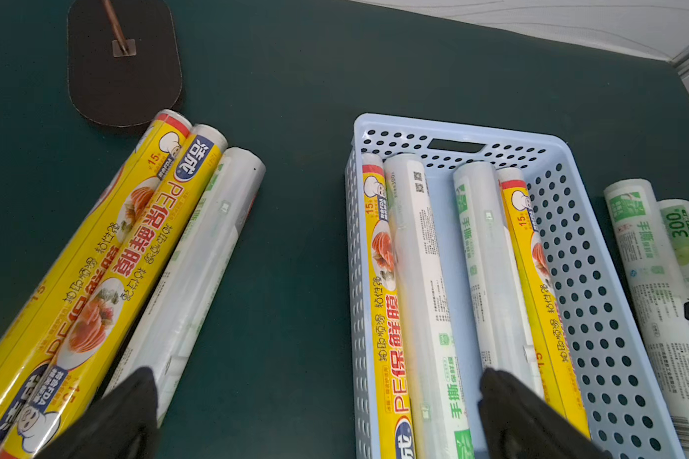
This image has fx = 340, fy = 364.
1. Alignment to the slim white cylindrical plastic-wrap roll located at [443, 434], two components please: lateral and vertical. In cm, please. Return JSON. Use signs: + is right and down.
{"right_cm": 9.6, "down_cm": 19.0}
2. If I wanted my jaws lined up with the basket located at [631, 426], how far would I slide sideways, in cm? Return JSON. Use signs: + is right.
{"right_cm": 26.9}
3. Along the approach axis, how far is the basket located at [631, 426] ahead of the jaws, in cm? Return JSON.
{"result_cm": 11.4}
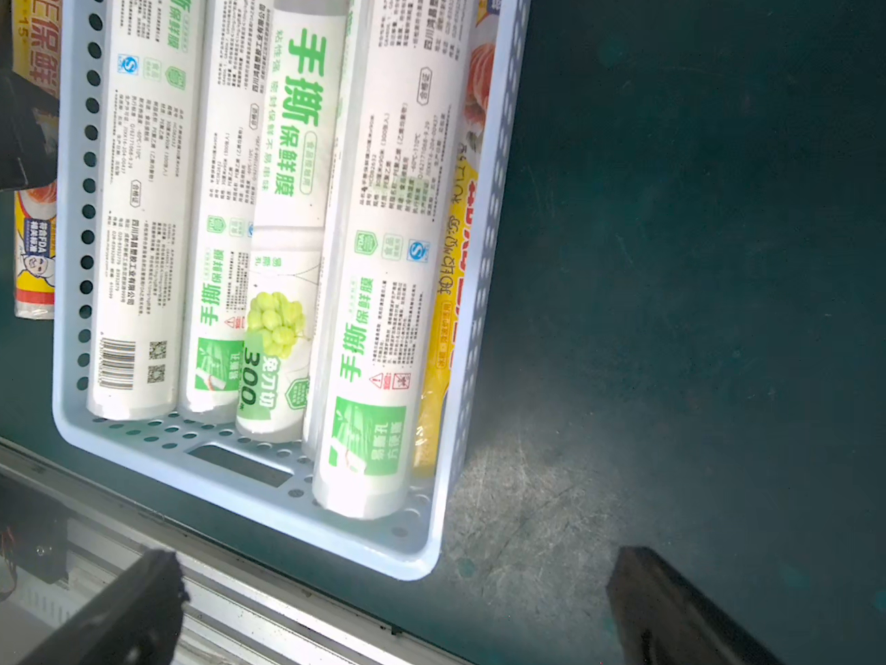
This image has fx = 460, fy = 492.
4. If I wanted my jaws lined up with the basket located at [240, 473], how far would I slide sideways, in cm? Return JSON. Use signs: + is right.
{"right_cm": -8.0}
5. Along the approach axis, how far is the basket located at [240, 473] ahead of the jaws, in cm? Return JSON.
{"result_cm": 12.8}
